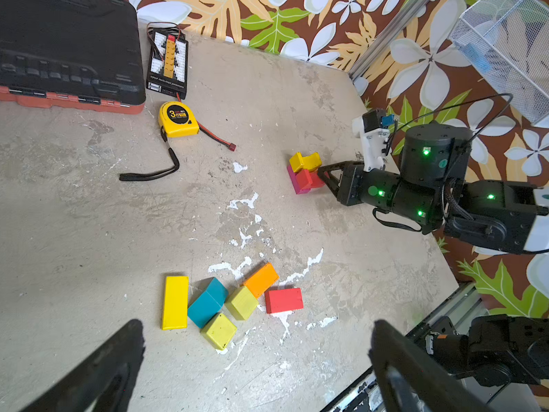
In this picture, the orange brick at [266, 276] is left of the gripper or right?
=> Looks like right.
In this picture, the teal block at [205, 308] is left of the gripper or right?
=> Looks like left.
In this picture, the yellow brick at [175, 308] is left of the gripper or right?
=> Looks like left.
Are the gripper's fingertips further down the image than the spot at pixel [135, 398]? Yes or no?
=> No.
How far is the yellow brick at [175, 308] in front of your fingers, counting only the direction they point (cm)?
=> Approximately 14.0 cm.
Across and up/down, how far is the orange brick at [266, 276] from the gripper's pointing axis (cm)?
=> To center the orange brick at [266, 276] on the tool axis, the gripper moves 1.8 cm right and 16.6 cm down.
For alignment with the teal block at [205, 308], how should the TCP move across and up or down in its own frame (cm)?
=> Aligning the claw with the teal block at [205, 308] in the gripper frame takes 6.5 cm left and 15.7 cm down.
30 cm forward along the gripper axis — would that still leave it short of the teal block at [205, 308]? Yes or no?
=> no
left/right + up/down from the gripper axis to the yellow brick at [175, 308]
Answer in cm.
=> Move the gripper 9.9 cm left and 14.8 cm down.
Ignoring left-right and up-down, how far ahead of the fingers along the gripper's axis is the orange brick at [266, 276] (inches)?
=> Around 8.2 in to go.
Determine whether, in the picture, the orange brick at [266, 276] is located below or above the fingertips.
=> The orange brick at [266, 276] appears above the fingertips in the picture.
